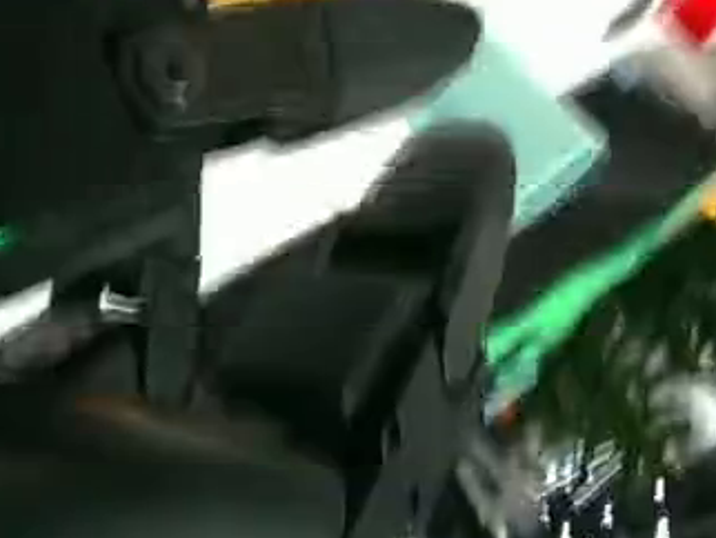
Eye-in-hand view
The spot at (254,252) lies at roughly 1.8 ft from the camera.
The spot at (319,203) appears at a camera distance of 1.8 ft.
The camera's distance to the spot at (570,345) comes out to 14.4 ft.
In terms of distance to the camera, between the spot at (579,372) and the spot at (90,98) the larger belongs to the spot at (579,372).
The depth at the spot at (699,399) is 14.1 ft.
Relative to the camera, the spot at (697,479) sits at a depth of 15.7 ft.
